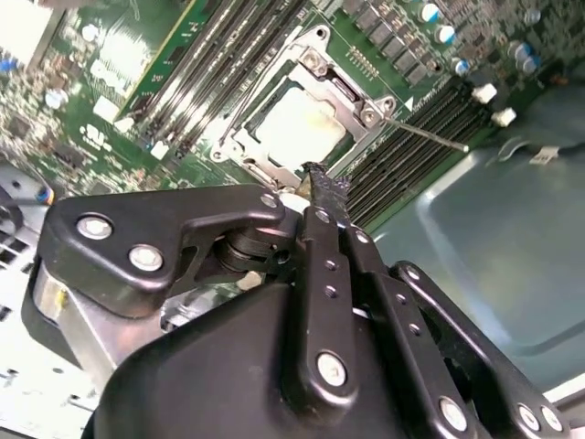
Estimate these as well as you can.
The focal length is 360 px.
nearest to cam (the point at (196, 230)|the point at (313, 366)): The point at (313, 366).
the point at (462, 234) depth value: 20.3cm.
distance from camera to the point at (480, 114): 20.8cm.
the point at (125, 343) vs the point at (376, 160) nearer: The point at (125, 343).
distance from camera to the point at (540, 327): 14.4cm.
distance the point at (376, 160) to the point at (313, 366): 18.9cm.
